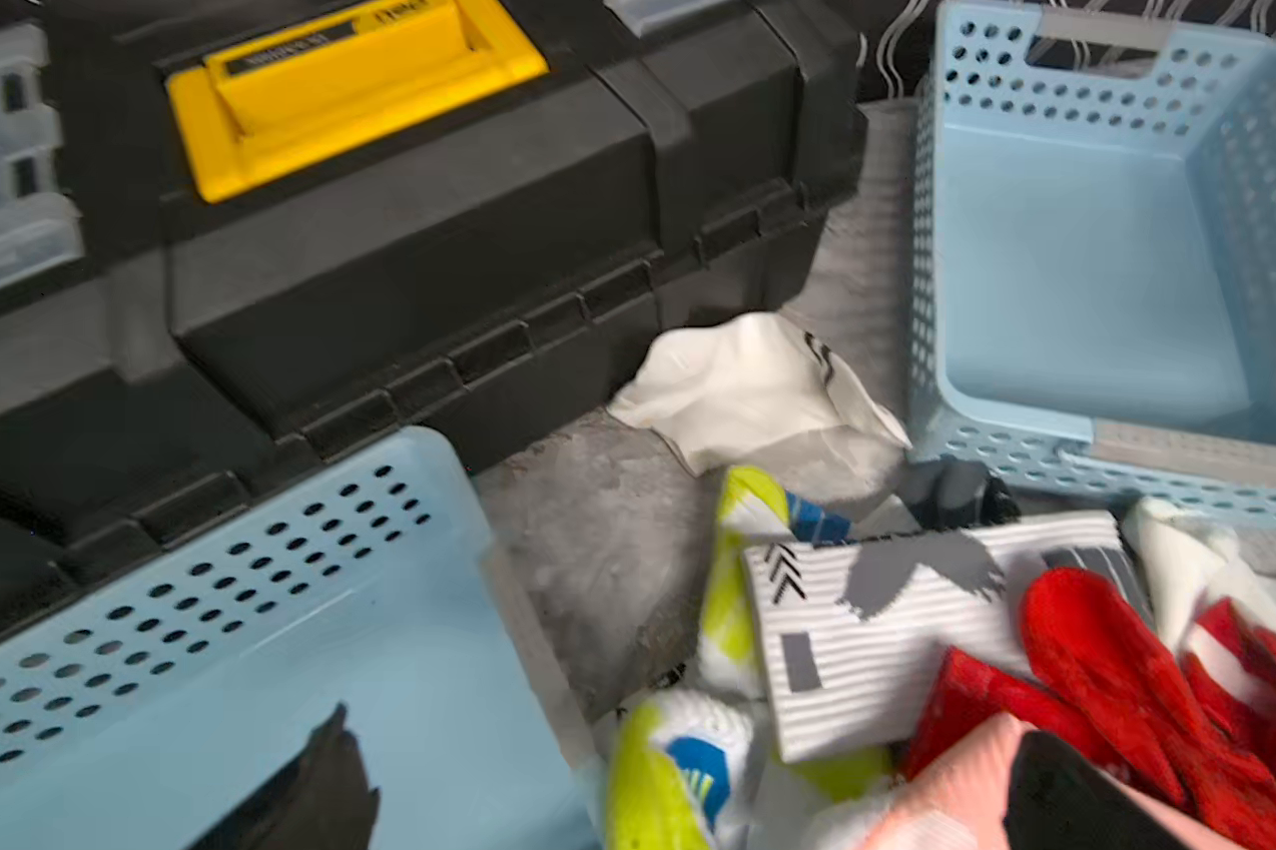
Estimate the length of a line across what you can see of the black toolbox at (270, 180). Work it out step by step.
True size ~ 17.5 cm
Edge pixels: (207, 0), (363, 443)
Size in the image = sqrt((363 - 207)**2 + (443 - 0)**2) = 470 px
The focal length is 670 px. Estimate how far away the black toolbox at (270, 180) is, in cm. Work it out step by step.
Depth = focal length * true size / size in the image = 670 * 17.5 / 470 = 24.9 cm
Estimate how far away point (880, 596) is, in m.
0.288
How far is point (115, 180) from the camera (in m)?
0.218
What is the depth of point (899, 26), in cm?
50.5
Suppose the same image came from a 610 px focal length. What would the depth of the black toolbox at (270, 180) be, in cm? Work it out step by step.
Depth = focal length * true size / size in the image = 610 * 17.5 / 470 = 22.7 cm
